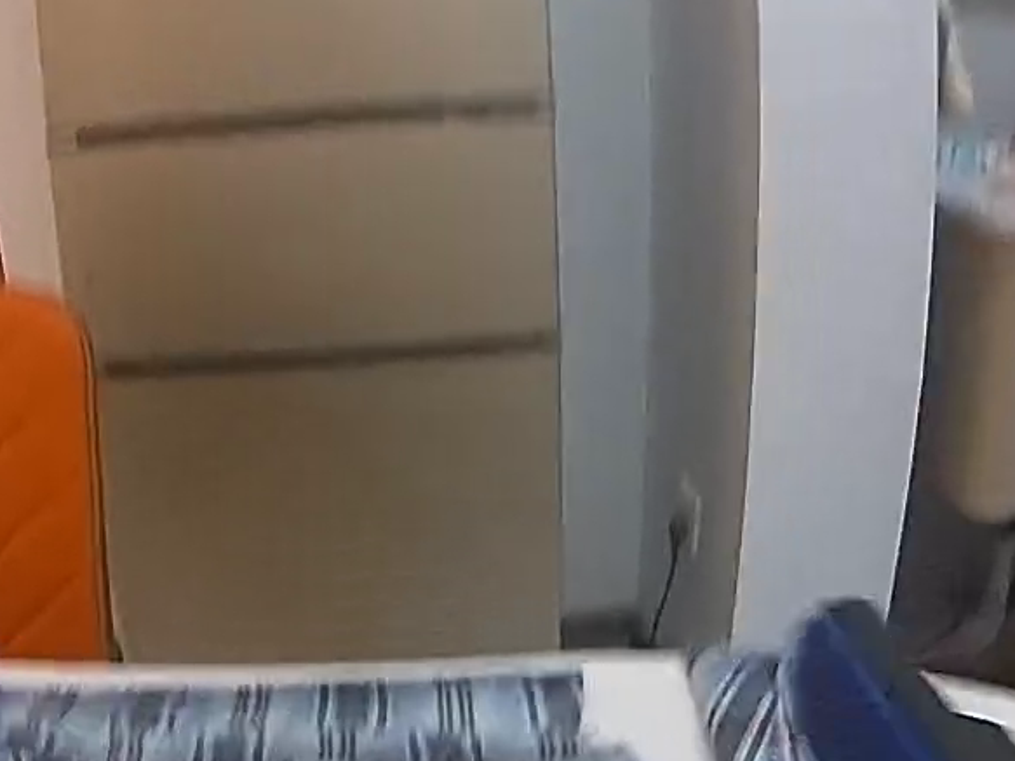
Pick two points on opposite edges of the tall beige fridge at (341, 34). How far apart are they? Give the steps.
Real size ≈ 51.0 cm
Opposite edges: (41, 55), (545, 21)
Size in pixels = √((545 − 41)² + (55 − 21)²) = 505 px
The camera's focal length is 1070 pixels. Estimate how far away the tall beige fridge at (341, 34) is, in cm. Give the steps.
Depth = focal length × real size / size in pixels = 1070 × 51.0 / 505 = 108.1 cm
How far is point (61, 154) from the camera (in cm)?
105.0
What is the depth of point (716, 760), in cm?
42.1
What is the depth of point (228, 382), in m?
1.108
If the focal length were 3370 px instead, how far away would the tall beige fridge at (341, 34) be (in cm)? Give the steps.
Depth = focal length × real size / size in pixels = 3370 × 51.0 / 505 = 340.3 cm
